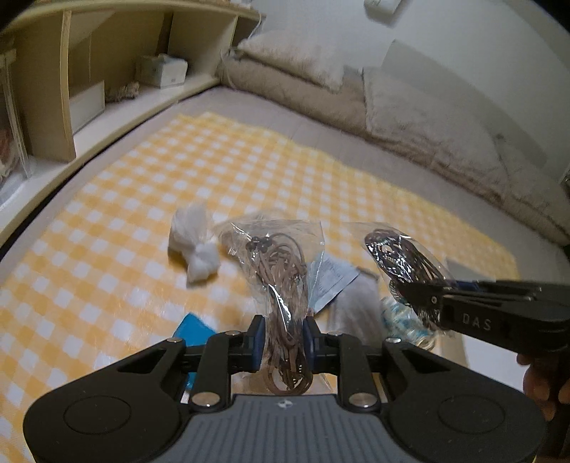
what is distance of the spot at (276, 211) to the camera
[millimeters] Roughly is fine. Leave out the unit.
409
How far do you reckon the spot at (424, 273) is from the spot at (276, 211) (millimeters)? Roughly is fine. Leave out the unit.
262
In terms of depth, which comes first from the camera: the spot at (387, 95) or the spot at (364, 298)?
spot at (364, 298)
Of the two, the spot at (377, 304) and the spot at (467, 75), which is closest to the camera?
spot at (377, 304)
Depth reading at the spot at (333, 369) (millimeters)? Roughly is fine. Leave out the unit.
99
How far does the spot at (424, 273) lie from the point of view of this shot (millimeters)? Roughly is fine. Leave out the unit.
197
